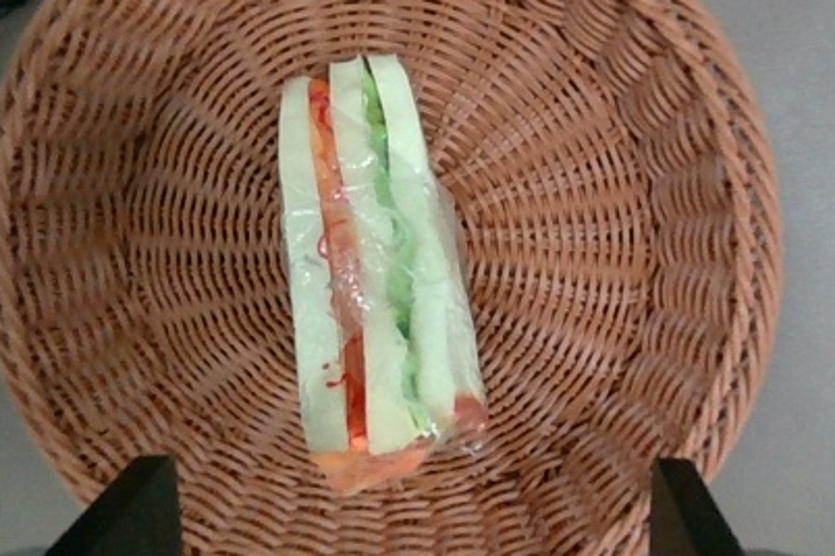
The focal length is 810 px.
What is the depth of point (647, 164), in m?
0.313
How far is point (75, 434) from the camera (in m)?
0.310
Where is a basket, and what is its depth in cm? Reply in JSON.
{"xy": [642, 123], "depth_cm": 30.5}
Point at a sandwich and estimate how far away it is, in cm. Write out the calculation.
Position in the image: (376, 266)
Edge pixels: (289, 286), (457, 256)
Size in the image = √((457 - 289)² + (286 - 256)²) = 171 px
Actual size ≈ 5.2 cm
Distance from the camera = focal length · actual size / size in the image = 810 · 5.2 / 171 = 24.6 cm
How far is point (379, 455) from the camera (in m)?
0.212
